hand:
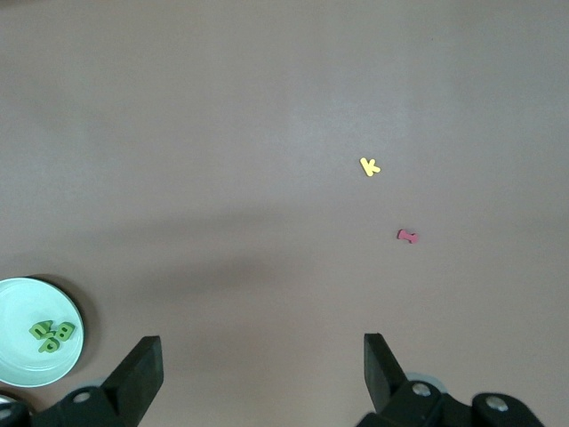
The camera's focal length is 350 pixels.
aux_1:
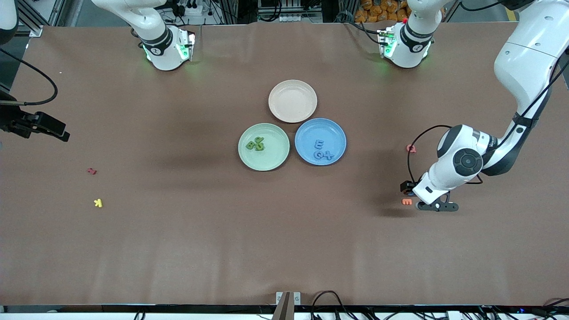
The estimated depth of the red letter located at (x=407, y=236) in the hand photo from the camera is 0.589 m.
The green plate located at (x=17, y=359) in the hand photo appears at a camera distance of 0.614 m.
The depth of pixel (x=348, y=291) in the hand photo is 0.606 m.
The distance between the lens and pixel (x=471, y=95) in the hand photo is 0.564 m.
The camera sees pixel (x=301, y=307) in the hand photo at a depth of 0.610 m.
